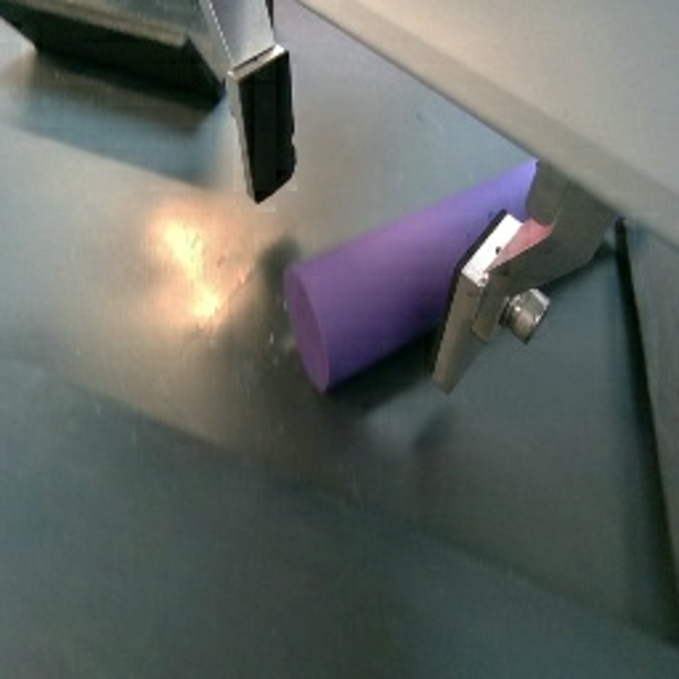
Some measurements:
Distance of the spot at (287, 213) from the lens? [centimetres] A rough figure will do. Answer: Maybe 19 cm.
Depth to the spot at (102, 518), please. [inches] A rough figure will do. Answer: 3 in from the camera.
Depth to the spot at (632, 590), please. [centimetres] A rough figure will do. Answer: Roughly 12 cm.
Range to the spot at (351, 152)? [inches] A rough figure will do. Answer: 8 in or so.
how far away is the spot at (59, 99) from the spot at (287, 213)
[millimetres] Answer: approx 140 mm
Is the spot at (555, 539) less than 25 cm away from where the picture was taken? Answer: Yes
